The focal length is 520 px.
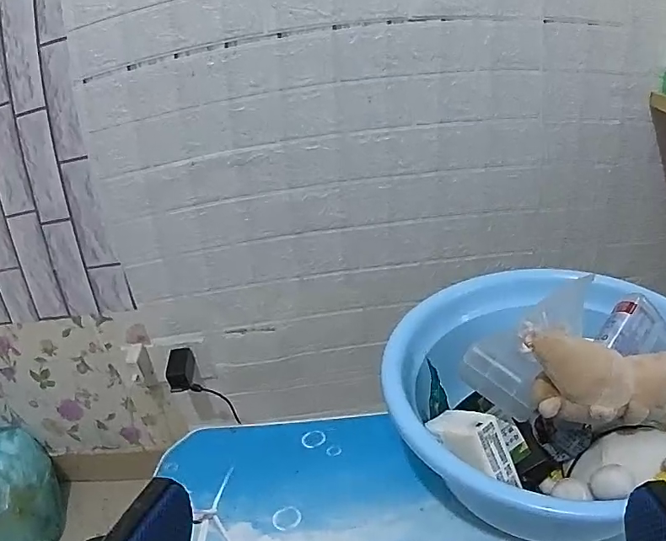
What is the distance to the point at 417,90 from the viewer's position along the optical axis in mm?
711

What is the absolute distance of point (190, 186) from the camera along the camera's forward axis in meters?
0.776

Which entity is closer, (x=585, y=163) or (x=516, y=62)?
(x=516, y=62)

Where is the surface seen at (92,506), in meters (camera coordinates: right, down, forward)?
(-0.579, 0.520, 1.019)

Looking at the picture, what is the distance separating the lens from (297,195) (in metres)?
0.789

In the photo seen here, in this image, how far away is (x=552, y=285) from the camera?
416 mm

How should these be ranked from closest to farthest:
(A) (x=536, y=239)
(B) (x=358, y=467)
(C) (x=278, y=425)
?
(B) (x=358, y=467)
(C) (x=278, y=425)
(A) (x=536, y=239)

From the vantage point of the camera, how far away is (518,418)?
0.319 meters

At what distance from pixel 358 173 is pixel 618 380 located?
571 millimetres

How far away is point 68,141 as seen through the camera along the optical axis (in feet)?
2.393

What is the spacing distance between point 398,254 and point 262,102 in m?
0.324

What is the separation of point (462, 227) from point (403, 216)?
9.9 cm

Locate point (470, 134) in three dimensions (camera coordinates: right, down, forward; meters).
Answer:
(0.201, -0.208, 0.742)

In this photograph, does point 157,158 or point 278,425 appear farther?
point 157,158

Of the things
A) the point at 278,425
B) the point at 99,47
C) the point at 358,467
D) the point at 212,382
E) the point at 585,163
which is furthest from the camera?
the point at 212,382

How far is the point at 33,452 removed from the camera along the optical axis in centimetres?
96.8

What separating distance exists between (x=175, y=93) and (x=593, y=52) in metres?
0.622

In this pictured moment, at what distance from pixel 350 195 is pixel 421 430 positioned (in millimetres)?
550

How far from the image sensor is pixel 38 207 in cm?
78.0

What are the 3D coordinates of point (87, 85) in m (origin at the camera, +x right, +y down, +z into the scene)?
(-0.378, -0.286, 0.690)

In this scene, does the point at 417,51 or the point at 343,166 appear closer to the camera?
the point at 417,51

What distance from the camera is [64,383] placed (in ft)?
3.145

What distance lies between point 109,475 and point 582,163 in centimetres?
118.2
